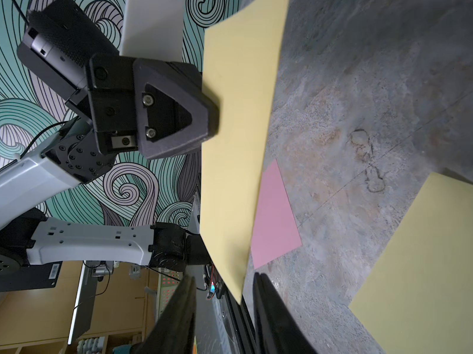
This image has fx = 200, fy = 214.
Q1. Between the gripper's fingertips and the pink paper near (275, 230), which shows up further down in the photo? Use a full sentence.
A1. The gripper's fingertips are further down in the photo.

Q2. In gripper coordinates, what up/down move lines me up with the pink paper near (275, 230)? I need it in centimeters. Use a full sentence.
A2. The up/down move of the end effector in its own frame that lines it up with the pink paper near (275, 230) is 9.2 centimeters down.

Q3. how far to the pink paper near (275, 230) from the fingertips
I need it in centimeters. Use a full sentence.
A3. From the end effector fingertips to the pink paper near (275, 230) it is 18.5 centimeters.

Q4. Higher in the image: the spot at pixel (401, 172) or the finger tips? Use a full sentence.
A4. The spot at pixel (401, 172) is higher in the image.

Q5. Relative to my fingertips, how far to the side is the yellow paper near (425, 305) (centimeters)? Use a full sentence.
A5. With respect to the gripper tips, the lateral displacement of the yellow paper near (425, 305) is 12.3 centimeters to the right.

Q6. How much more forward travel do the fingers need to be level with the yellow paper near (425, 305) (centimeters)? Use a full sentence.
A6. Along where the gripper points, the separation between its tips and the yellow paper near (425, 305) is 1.3 centimeters.

